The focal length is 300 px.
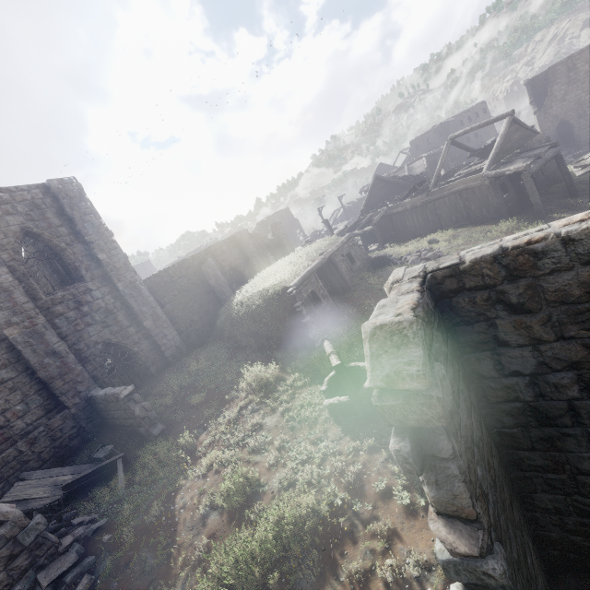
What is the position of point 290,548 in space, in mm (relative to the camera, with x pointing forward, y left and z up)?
(6316, 89, -5418)

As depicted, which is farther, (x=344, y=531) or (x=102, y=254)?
(x=102, y=254)

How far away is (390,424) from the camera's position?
2.71 meters

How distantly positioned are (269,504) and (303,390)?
13.6 feet

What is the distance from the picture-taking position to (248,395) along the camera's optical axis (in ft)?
38.7

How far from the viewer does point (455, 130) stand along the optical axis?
46125mm

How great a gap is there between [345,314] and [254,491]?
9.30 m

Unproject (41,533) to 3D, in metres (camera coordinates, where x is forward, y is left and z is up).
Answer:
(7.00, 6.03, -5.66)

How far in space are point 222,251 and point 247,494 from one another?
1698 cm

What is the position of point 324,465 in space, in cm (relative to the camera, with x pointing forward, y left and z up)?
(783, -80, -452)

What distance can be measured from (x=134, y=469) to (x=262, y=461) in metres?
4.88

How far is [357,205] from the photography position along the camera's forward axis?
6625 centimetres

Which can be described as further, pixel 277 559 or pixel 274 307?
pixel 274 307

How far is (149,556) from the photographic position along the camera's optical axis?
22.9 feet

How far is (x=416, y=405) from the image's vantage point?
2.49m

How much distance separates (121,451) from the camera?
1113cm

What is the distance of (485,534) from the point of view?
2.59 metres

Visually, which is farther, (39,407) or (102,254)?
(102,254)

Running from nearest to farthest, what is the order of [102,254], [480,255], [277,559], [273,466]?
[480,255] < [277,559] < [273,466] < [102,254]

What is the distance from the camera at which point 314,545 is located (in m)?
6.24

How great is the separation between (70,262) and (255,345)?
9.78 m

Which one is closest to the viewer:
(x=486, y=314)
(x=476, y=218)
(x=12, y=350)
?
(x=486, y=314)

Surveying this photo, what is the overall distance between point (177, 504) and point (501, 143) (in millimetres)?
27195
